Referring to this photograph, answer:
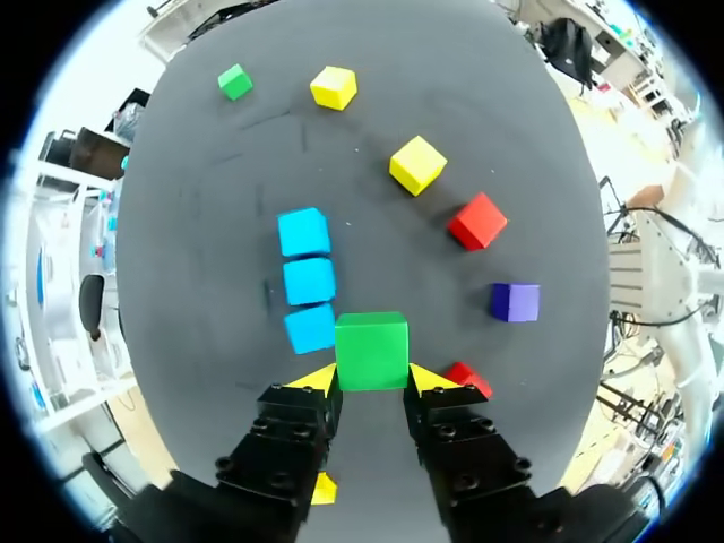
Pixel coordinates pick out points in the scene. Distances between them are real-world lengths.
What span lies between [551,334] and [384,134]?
0.251 metres

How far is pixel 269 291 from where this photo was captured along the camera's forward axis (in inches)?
7.60

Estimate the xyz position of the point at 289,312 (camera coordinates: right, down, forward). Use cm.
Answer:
(-7.1, 3.1, 19.3)

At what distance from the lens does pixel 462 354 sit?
189 millimetres

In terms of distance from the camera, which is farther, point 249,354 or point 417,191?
point 249,354

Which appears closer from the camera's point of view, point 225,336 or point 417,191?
point 417,191

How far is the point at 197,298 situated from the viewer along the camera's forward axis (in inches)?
7.74

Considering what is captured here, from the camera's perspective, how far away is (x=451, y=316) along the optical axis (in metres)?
0.188

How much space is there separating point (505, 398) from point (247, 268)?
27.7cm

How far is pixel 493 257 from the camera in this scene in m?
0.186

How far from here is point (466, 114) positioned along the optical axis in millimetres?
183

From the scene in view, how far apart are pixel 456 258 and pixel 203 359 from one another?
0.896ft

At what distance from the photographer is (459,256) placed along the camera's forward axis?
18.7 centimetres

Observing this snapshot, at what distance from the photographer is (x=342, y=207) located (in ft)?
0.621

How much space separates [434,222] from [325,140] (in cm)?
12.3

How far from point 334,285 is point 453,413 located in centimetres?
13.4

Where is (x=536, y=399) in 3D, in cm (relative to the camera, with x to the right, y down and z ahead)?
(17.7, 13.3, 18.6)

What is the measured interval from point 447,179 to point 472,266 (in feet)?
0.254

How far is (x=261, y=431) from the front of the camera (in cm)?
5.6

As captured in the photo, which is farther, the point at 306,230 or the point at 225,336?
the point at 225,336

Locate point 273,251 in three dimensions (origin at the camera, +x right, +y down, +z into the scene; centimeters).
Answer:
(-8.6, -2.1, 19.2)
